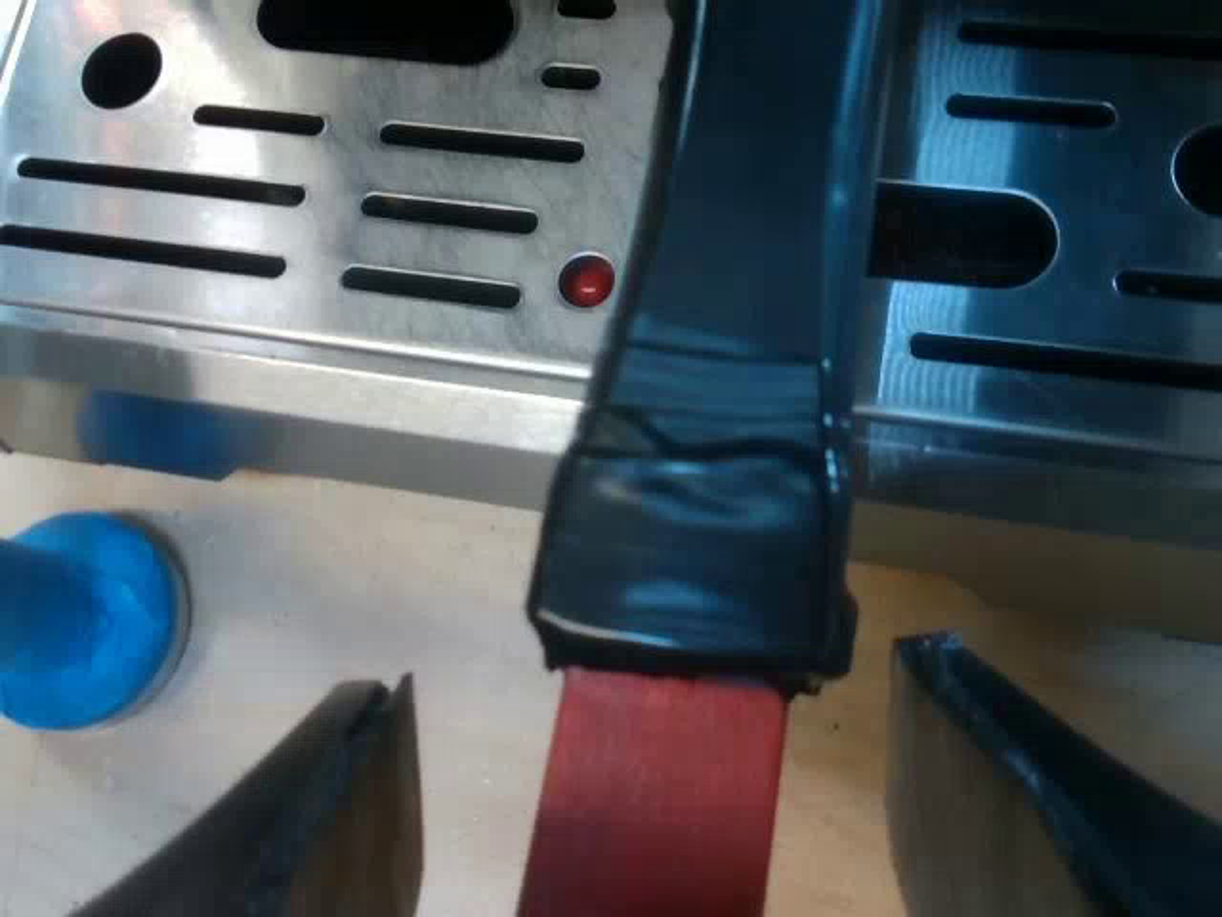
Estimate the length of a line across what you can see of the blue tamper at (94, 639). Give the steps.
Real size: about 4.8 cm
Endpoints: (94, 512), (94, 725)
Size in pixels = 725 - 512 = 213 px
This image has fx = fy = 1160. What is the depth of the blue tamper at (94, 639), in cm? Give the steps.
Distance = focal length * real size / size in pixels = 1160 * 4.8 / 213 = 26.1 cm
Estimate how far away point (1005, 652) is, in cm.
24.6
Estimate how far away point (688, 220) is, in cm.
10.7
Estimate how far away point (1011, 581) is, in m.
0.228
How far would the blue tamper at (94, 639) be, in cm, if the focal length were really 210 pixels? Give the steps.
Distance = focal length * real size / size in pixels = 210 * 4.8 / 213 = 4.7 cm
